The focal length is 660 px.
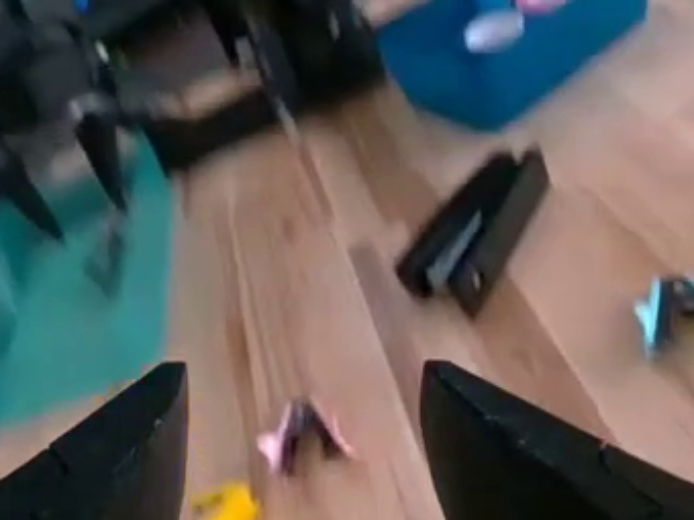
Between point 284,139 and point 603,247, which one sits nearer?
point 603,247

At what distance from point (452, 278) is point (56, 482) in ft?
1.133

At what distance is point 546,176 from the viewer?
457 millimetres

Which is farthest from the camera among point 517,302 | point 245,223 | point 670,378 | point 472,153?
point 245,223

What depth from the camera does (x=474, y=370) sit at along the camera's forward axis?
383 millimetres

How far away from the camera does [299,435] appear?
375 millimetres

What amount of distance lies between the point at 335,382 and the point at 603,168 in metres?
0.225

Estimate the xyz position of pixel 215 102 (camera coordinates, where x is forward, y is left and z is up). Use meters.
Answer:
(0.724, 0.147, 0.175)

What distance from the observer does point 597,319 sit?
0.379m

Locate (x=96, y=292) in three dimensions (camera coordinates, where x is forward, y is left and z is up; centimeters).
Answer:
(57.4, 22.7, -2.9)

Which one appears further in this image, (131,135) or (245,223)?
(131,135)

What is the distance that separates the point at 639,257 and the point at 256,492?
0.836 ft

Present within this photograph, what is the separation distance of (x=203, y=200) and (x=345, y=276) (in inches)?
8.18

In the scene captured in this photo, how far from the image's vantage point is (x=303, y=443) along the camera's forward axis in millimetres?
384

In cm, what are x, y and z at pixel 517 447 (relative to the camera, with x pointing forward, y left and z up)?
(7.8, -1.9, -2.1)

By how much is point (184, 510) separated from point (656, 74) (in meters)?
0.439

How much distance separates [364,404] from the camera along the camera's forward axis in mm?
391

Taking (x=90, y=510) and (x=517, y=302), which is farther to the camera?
(x=517, y=302)

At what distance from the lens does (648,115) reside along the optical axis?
47.9 centimetres

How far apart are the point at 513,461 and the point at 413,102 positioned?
0.536 metres

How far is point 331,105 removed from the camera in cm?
65.2

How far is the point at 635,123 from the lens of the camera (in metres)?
0.478

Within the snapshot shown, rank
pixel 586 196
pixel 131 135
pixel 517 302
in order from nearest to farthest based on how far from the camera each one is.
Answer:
pixel 517 302
pixel 586 196
pixel 131 135
